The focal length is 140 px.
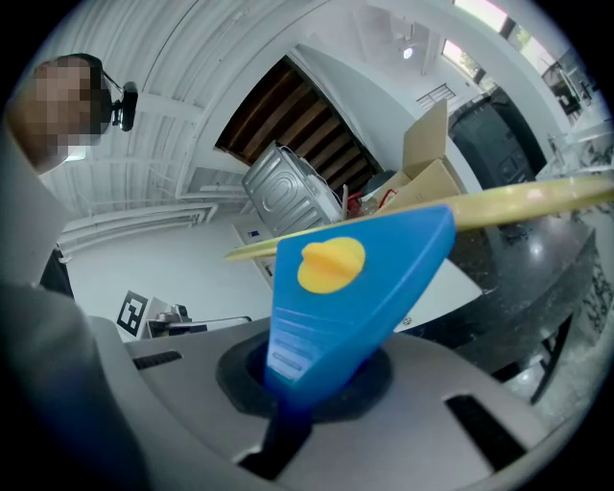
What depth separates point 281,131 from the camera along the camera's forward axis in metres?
1.510

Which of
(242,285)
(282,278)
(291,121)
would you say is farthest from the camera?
(242,285)

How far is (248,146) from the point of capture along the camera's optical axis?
5.104 ft

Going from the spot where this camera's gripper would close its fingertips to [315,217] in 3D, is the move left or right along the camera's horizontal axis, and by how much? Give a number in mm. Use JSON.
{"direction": "right", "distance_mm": 63}

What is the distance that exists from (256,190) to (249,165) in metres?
0.885

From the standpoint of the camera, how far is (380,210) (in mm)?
551

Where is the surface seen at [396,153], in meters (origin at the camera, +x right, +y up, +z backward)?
(0.849, 0.830, -1.113)

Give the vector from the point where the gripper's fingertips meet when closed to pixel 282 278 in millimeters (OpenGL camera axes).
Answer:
(-6, 33, 29)

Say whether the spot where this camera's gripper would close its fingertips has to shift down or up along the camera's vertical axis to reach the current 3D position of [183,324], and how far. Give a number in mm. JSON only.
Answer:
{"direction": "down", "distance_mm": 44}

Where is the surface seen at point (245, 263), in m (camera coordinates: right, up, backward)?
(-1.116, -0.393, -2.477)

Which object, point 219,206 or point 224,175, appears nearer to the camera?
point 224,175

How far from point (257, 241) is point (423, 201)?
2.925m

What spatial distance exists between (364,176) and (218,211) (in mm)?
2782

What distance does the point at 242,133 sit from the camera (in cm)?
136.1

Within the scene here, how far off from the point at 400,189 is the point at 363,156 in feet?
6.034

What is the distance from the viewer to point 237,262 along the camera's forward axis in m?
2.364

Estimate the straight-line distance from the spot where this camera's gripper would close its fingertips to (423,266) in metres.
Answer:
0.091

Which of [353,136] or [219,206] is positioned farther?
[219,206]

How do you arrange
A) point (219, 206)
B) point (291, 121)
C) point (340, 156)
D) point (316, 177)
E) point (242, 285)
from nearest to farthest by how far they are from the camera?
point (316, 177)
point (291, 121)
point (340, 156)
point (242, 285)
point (219, 206)

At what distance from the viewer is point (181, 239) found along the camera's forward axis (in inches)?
70.87

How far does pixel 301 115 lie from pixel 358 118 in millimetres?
666

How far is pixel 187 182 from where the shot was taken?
4.721ft

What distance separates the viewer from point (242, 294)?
6.961ft

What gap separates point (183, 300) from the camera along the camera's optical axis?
1447 mm

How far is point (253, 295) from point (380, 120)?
2.784 m

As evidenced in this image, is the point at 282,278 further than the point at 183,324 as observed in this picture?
No

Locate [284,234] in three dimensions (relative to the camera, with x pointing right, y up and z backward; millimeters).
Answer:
(-174, 55, -1108)
